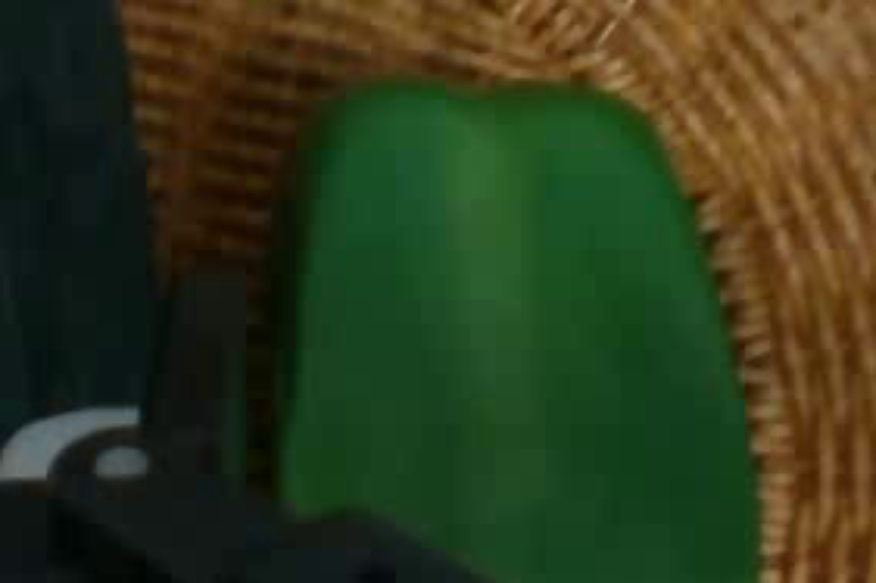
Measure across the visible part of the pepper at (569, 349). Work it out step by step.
Physical size ≈ 5.4 cm
Opposite edges: (275, 349), (734, 349)
Size in the image = 734 - 275 = 459 px
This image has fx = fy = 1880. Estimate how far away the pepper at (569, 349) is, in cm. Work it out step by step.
Distance = focal length · physical size / size in the image = 1880 · 5.4 / 459 = 22.1 cm
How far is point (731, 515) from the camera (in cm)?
21.7
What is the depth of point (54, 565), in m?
0.135
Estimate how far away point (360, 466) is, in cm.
21.8
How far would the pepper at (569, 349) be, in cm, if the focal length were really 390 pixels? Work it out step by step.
Distance = focal length · physical size / size in the image = 390 · 5.4 / 459 = 4.6 cm
